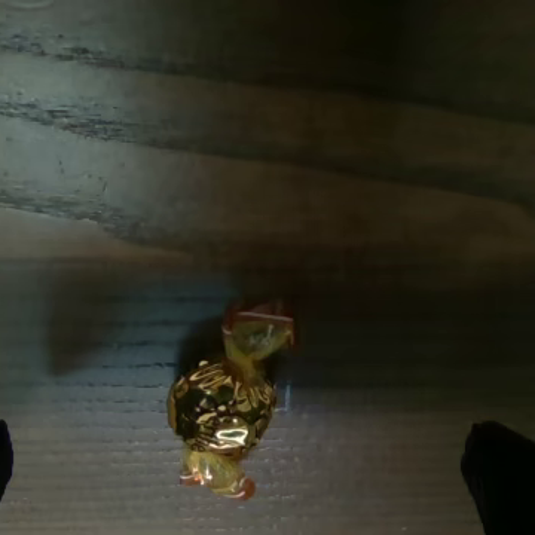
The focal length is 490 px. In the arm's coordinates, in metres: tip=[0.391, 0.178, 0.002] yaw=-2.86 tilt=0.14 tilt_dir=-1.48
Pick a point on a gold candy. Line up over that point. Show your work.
Gold candy: pixel (222, 424)
Where the gripper would land: (244, 419)
Error right in the image ≈ -0.004 m
Error up in the image ≈ -0.001 m
Image right, in the arm's axes = (cos(yaw), sin(yaw)) = (cos(-2.86), sin(-2.86)) = (-0.961, -0.278)
Image up, in the arm's axes = (-sin(yaw), cos(yaw)) = (0.278, -0.961)
Move = error right * image right + error up * image up = -0.004 * (-0.961, -0.278) + (-0.001) * (0.278, -0.961) = (0.004, 0.002) m
New position = tip + move = (0.391, 0.178) + (0.004, 0.002) = (0.395, 0.180) m
Distance to move = sqrt(0.004^2 + 0.002^2) = 0.004 m
Lined up before the move (within 0.02 m)? 0.004 < 0.02, so yes
